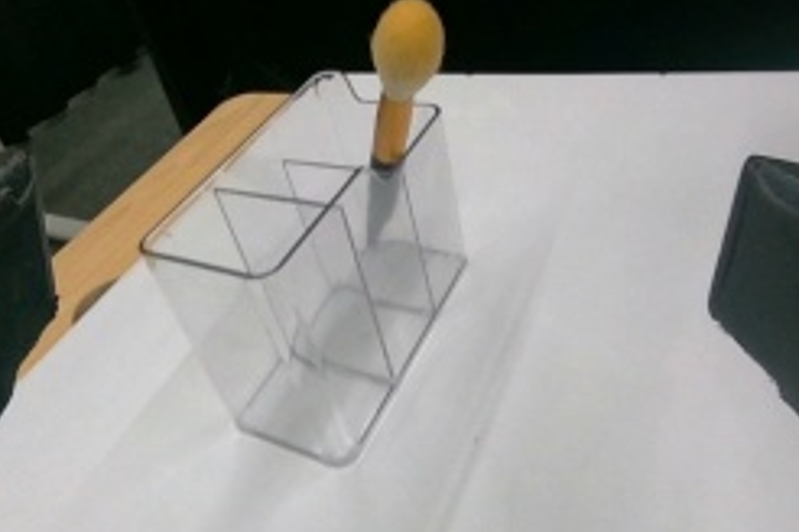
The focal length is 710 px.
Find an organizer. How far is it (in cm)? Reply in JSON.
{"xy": [303, 257], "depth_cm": 22.5}
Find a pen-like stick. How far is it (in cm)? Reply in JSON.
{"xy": [410, 37], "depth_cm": 20.6}
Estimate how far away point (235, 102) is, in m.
0.62
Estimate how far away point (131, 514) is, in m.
0.28
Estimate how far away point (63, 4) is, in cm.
234.5
